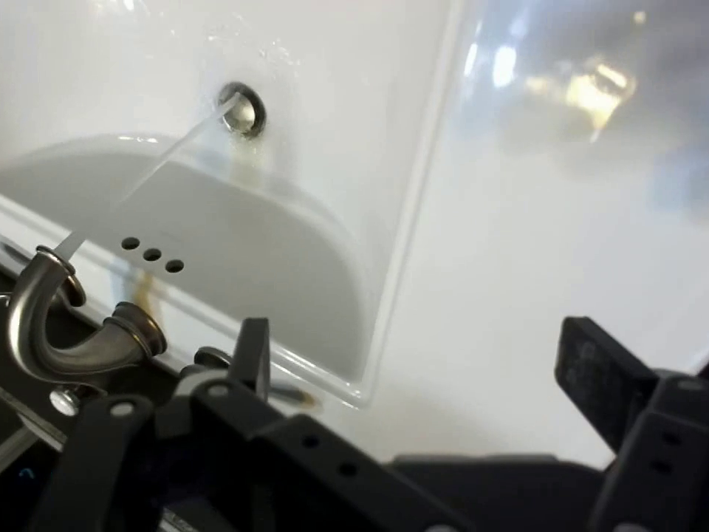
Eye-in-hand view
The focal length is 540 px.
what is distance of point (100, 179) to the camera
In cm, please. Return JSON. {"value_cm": 53.5}
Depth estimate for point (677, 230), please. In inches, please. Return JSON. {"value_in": 8.9}
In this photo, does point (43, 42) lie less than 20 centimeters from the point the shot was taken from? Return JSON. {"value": false}
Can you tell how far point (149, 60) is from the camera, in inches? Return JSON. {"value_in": 19.0}
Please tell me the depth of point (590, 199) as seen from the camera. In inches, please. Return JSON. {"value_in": 9.2}
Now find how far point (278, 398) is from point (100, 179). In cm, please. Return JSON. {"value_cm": 29.2}
